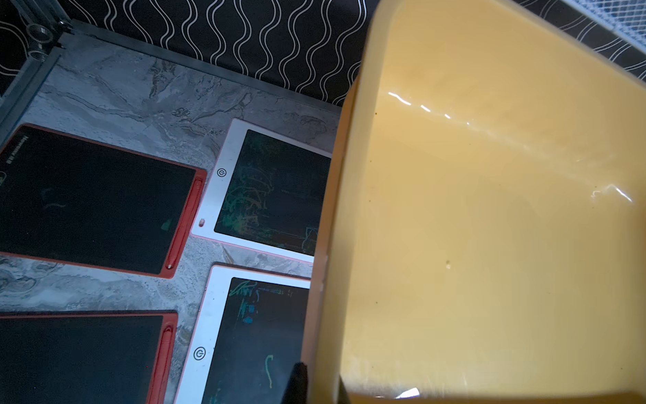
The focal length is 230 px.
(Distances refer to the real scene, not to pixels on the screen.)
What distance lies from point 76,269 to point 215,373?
0.191m

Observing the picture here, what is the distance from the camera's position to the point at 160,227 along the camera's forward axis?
288 millimetres

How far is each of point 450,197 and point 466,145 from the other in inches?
1.60

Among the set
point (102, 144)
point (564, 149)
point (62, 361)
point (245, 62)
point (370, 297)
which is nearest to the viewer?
point (370, 297)

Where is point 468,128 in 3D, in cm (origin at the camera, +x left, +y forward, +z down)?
(-10.9, 17.4, -5.2)

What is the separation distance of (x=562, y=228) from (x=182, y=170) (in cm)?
41.0

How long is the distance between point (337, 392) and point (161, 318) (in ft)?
0.941

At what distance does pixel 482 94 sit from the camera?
152 millimetres

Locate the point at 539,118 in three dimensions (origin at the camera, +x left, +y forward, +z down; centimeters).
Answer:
(-15.4, 16.4, -5.6)

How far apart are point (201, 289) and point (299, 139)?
25.0cm

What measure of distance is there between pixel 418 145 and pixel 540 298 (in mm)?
143

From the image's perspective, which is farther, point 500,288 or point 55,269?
point 55,269

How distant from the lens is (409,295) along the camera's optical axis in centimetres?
14.8

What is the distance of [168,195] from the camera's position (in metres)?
0.298

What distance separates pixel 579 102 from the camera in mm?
149

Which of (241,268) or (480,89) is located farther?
(241,268)

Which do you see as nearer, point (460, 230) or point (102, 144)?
point (460, 230)

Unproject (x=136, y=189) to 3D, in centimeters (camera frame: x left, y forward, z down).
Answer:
(23.5, 28.9, -1.5)

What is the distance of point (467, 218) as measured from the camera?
0.546ft

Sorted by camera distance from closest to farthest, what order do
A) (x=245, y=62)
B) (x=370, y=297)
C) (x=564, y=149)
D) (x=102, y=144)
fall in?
(x=370, y=297) → (x=564, y=149) → (x=102, y=144) → (x=245, y=62)

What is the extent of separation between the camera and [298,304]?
322 millimetres

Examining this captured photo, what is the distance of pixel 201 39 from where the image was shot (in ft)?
1.162

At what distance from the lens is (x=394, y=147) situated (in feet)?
0.505
